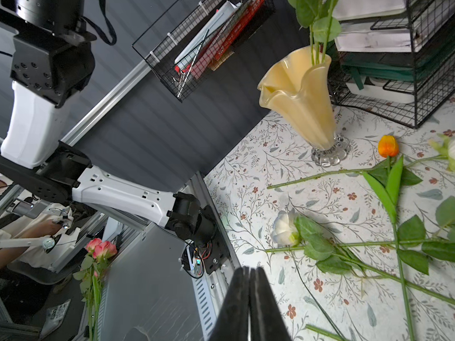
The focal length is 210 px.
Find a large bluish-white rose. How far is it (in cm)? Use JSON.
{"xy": [286, 236], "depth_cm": 40.0}
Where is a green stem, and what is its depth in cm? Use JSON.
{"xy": [311, 328], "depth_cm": 33.1}
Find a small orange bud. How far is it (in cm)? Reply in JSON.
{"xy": [387, 144], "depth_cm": 41.0}
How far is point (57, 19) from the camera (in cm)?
23.1
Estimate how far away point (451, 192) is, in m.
0.334
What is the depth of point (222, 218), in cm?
61.0
